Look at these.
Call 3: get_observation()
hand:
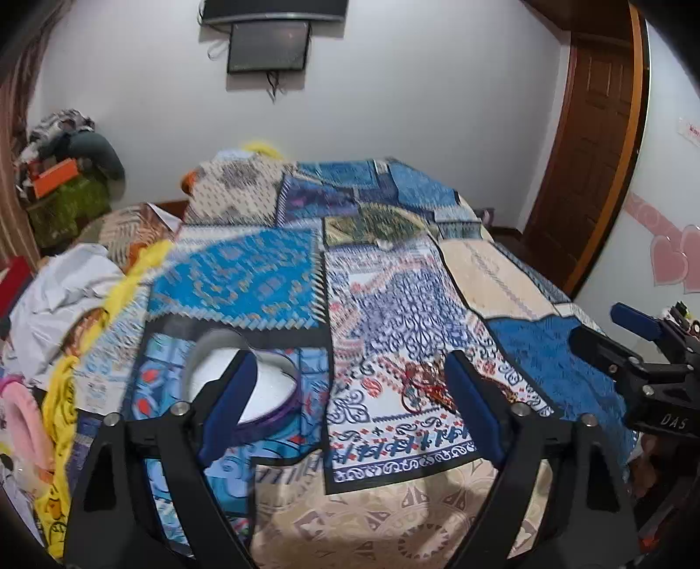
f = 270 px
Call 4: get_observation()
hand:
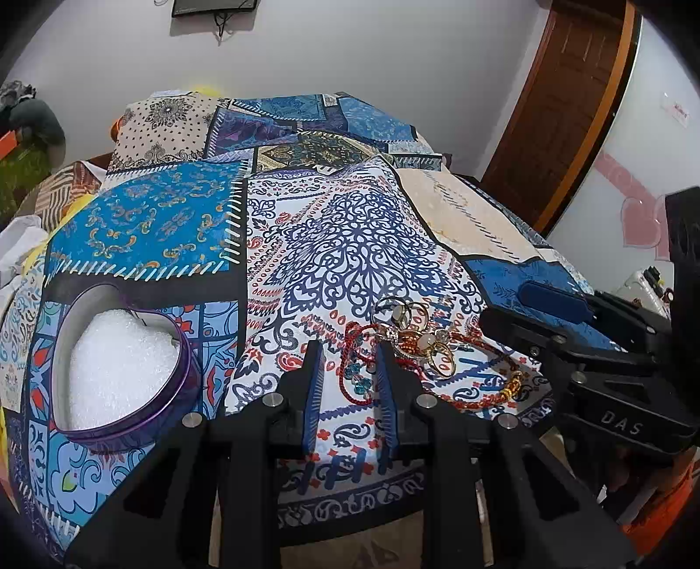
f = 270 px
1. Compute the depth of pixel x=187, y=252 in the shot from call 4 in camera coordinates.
7.6 in
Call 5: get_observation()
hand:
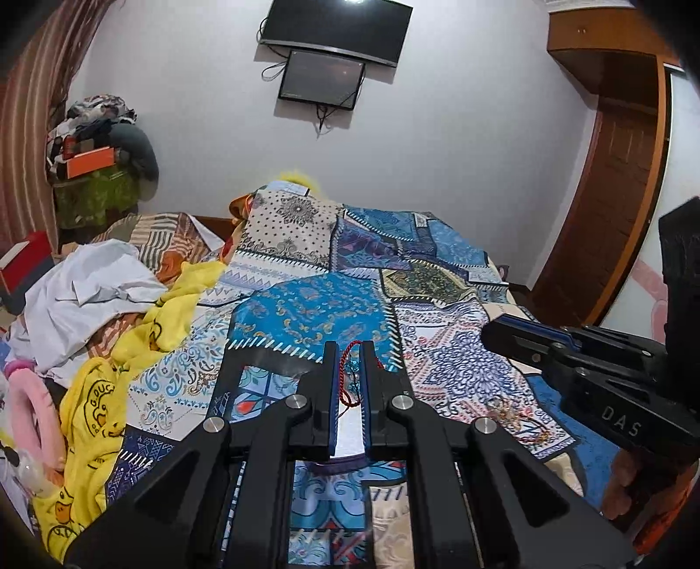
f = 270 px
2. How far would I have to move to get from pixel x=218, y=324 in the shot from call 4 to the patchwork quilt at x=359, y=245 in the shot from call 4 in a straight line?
4.2 in
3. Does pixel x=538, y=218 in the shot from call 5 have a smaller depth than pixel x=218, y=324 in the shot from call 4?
no
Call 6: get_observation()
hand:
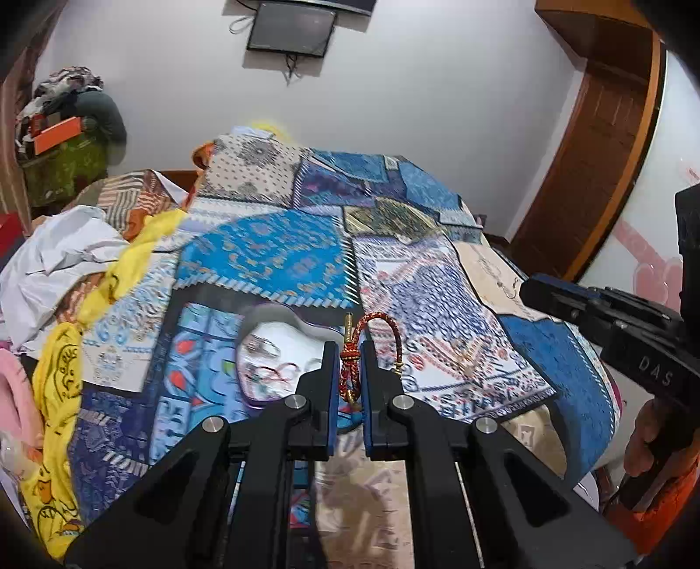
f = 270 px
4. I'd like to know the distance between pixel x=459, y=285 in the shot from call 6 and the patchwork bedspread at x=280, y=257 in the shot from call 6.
9.0 in
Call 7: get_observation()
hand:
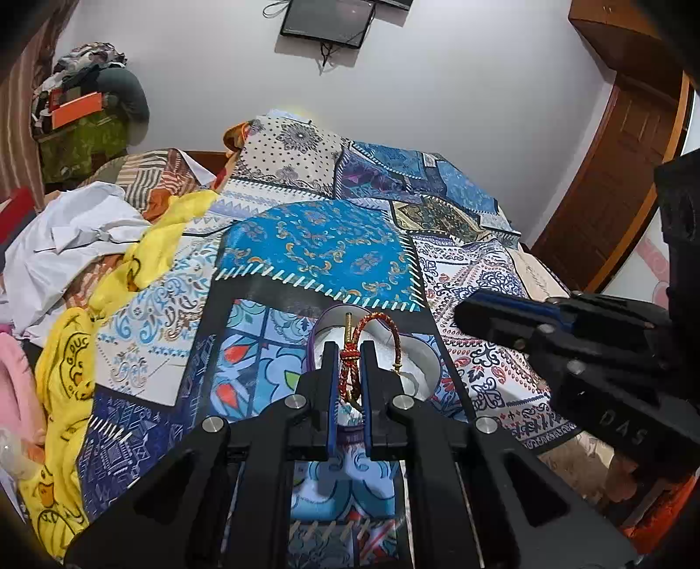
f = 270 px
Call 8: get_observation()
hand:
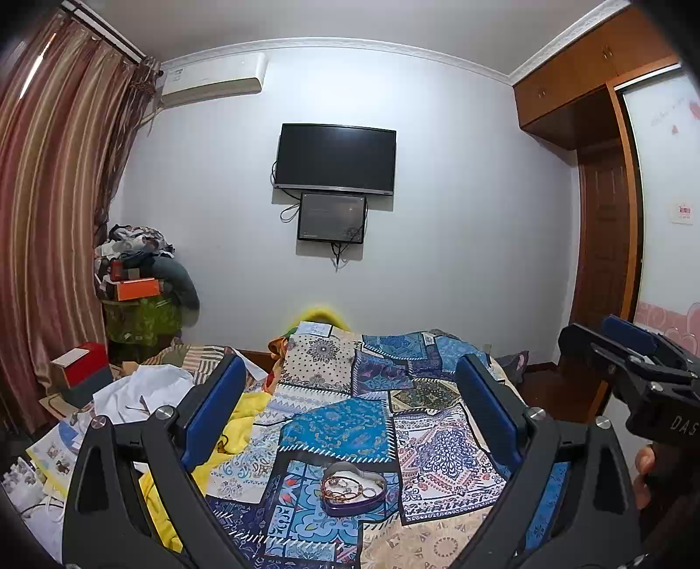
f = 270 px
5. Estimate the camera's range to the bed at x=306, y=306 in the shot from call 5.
14.7 in
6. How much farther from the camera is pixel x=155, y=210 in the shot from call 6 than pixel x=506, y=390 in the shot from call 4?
23.3 in
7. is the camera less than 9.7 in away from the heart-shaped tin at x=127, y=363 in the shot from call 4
yes
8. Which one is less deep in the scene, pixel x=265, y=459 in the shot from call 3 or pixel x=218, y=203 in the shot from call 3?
pixel x=265, y=459 in the shot from call 3
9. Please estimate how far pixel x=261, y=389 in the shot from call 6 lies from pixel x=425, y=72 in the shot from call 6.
66.0 in
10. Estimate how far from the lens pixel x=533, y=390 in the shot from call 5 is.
10.5 in
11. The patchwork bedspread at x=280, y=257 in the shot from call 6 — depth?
13.1 in
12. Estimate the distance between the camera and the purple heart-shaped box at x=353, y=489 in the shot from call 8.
12.6 in
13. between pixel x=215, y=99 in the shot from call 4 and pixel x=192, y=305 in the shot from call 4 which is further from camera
pixel x=215, y=99 in the shot from call 4
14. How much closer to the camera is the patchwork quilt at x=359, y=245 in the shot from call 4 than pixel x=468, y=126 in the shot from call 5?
45.9 in
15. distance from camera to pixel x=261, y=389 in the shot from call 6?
7.1 in
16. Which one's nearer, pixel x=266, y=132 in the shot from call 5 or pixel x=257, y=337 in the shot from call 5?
pixel x=257, y=337 in the shot from call 5
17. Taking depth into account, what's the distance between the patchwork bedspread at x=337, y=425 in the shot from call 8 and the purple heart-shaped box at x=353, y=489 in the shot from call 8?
7.5 in
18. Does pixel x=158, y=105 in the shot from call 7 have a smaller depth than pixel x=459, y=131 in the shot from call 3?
yes
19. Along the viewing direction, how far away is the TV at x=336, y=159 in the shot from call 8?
59.9 in
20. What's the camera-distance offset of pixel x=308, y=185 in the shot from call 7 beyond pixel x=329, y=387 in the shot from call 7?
16.9 in
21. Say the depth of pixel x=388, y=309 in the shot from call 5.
16.3 in
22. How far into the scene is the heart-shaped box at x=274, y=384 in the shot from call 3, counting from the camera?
7.9 in
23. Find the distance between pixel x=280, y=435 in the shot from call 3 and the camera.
7.1 in
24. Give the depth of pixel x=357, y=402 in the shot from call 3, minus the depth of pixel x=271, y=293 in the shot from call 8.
-59.6 in
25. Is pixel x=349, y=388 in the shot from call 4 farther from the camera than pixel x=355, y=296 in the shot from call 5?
no
